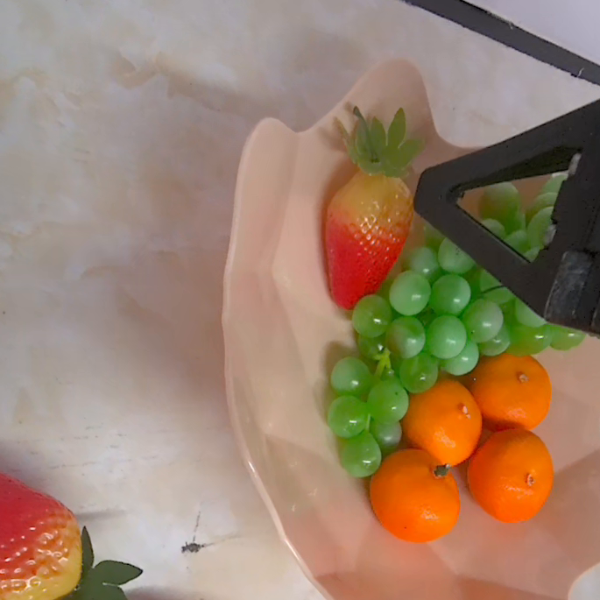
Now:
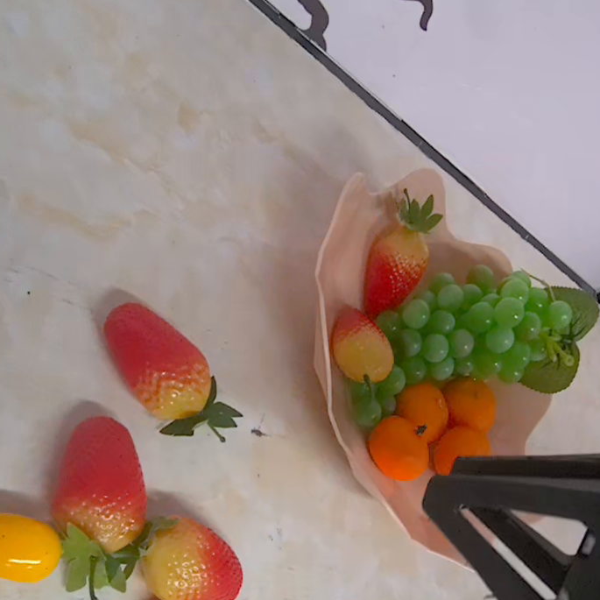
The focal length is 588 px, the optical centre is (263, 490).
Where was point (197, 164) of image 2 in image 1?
[24, 168]
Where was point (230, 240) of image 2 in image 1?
[102, 270]
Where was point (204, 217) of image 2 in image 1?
[51, 251]
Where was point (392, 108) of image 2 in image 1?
out of view
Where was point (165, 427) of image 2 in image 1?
out of view
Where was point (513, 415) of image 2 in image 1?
[580, 383]
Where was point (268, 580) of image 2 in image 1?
out of view
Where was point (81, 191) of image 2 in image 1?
out of view
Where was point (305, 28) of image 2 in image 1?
out of view
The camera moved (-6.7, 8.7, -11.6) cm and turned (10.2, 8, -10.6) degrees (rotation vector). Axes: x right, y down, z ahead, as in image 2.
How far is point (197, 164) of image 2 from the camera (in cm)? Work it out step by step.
Same point in image 1: (24, 168)
Lens distortion: small, but non-square pixels can throw off triangulation
Depth ≈ 35.1 cm
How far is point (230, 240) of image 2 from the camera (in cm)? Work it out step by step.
Same point in image 1: (102, 270)
Lens distortion: small, but non-square pixels can throw off triangulation
Depth ≈ 35.8 cm
